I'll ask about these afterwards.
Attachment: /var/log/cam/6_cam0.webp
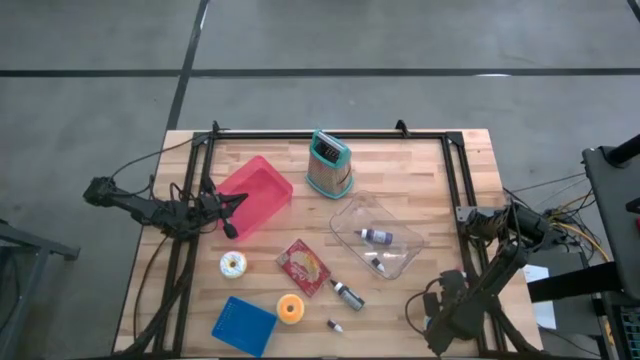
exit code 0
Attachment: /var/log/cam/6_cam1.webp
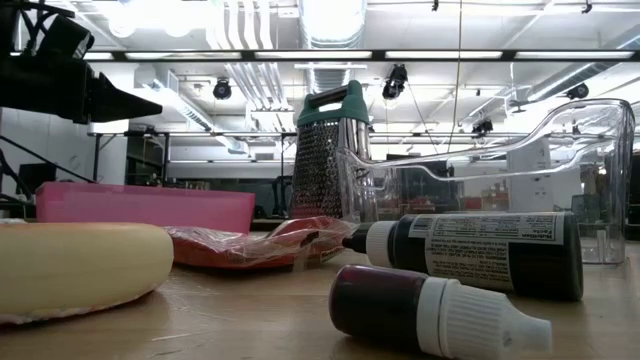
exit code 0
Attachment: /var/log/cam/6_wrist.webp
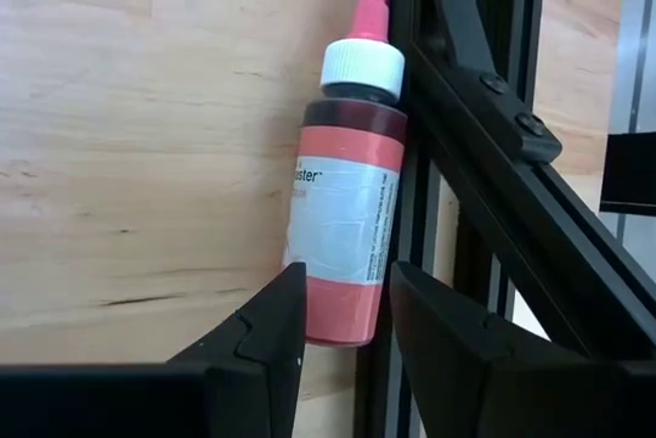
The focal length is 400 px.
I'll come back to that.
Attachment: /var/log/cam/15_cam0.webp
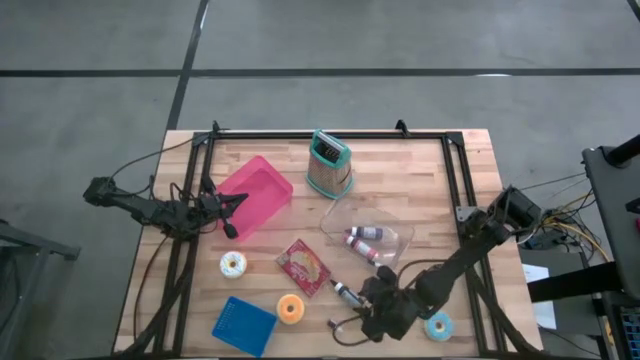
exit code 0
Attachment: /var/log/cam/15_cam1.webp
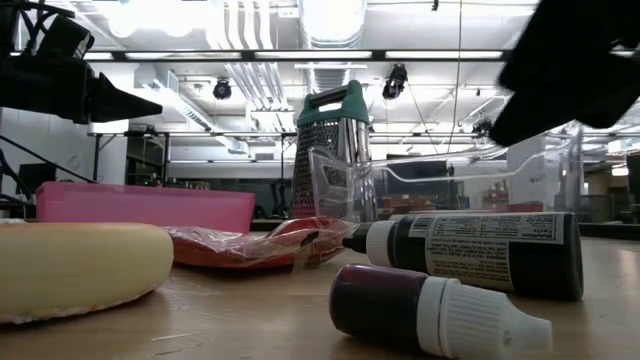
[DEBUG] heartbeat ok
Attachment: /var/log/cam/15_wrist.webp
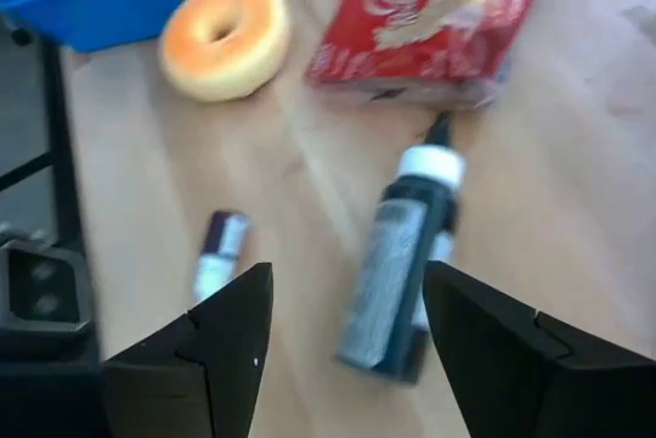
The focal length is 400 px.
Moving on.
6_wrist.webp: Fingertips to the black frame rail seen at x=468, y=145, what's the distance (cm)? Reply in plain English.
From the fingertips, the distance to the black frame rail seen at x=468, y=145 comes to 5.5 centimetres.
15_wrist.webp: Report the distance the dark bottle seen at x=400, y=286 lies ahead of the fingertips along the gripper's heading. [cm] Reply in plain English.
The axial distance from the jaws to the dark bottle seen at x=400, y=286 is 3.4 centimetres.
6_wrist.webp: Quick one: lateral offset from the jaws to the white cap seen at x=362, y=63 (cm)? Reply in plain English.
The left/right gap between the gripper fingers and the white cap seen at x=362, y=63 measures 0.4 centimetres right.
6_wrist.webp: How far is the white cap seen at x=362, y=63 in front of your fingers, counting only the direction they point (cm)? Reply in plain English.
Only counting the approach direction, the white cap seen at x=362, y=63 is forward of the fingertip plane by 4.9 centimetres.
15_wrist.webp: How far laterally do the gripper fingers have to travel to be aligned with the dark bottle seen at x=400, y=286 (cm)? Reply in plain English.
Measured left/right from the fingertips, the dark bottle seen at x=400, y=286 sits 2.0 centimetres right.
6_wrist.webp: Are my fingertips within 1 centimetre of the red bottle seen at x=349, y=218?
no
